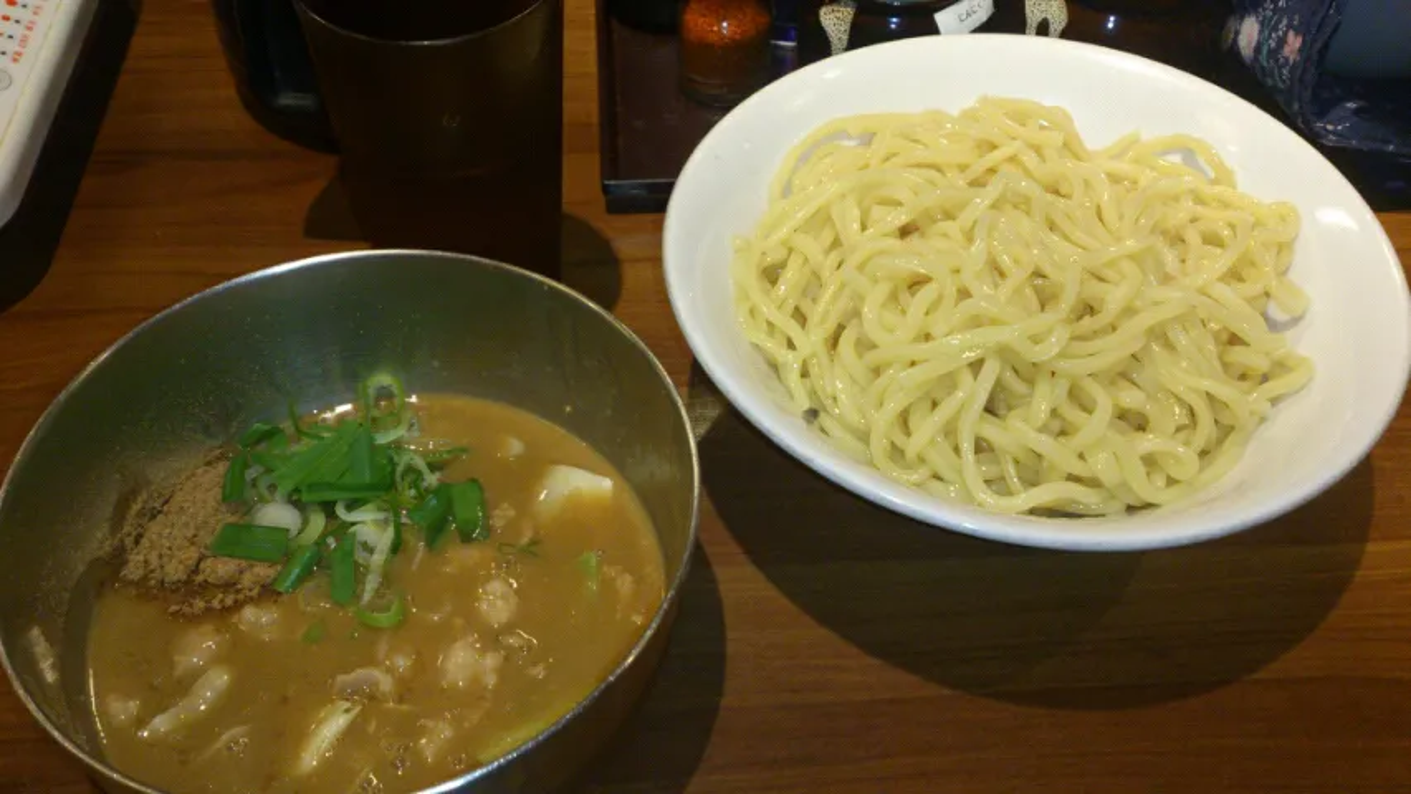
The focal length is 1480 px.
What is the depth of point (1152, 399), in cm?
45.8
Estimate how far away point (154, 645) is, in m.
0.414
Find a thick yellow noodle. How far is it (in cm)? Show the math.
Pixel: (1021, 306)
Edges: (738, 257), (1309, 366)
Apparent span = √((1309 - 738)² + (366 - 257)²) = 581 px
Actual span ≈ 18.3 cm
Depth = focal length × actual span / apparent span = 1480 × 18.3 / 581 = 46.6 cm
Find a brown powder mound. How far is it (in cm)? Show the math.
Pixel: (184, 546)
Edges: (156, 488), (220, 609)
Apparent span = √((220 - 156)² + (609 - 488)²) = 137 px
Actual span ≈ 3.9 cm
Depth = focal length × actual span / apparent span = 1480 × 3.9 / 137 = 42.1 cm
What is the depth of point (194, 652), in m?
0.409
